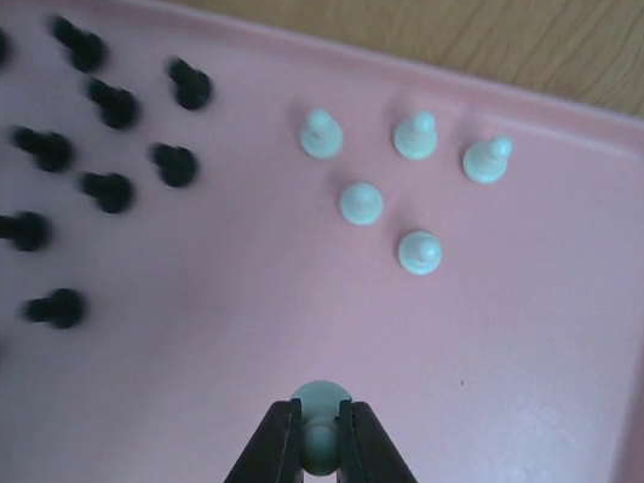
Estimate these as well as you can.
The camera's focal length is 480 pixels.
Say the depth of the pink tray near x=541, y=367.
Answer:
17.2 centimetres
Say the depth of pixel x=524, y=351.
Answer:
17.3 centimetres
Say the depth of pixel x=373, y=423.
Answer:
7.9 centimetres
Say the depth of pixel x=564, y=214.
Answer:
17.8 centimetres
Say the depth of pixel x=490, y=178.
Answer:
17.5 centimetres
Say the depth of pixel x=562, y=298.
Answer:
17.4 centimetres
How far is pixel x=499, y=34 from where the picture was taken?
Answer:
18.9 centimetres
